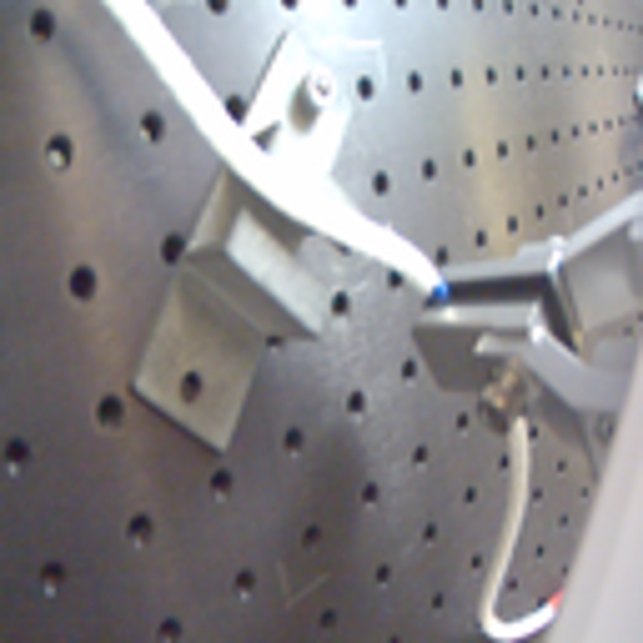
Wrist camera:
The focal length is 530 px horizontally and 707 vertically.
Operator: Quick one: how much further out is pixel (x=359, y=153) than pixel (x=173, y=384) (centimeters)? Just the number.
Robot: 4
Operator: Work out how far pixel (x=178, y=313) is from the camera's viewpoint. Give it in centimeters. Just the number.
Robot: 13
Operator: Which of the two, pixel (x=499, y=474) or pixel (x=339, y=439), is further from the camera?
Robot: pixel (x=499, y=474)
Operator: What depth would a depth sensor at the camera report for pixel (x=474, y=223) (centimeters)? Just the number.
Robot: 20
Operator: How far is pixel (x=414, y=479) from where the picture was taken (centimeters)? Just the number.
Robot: 19
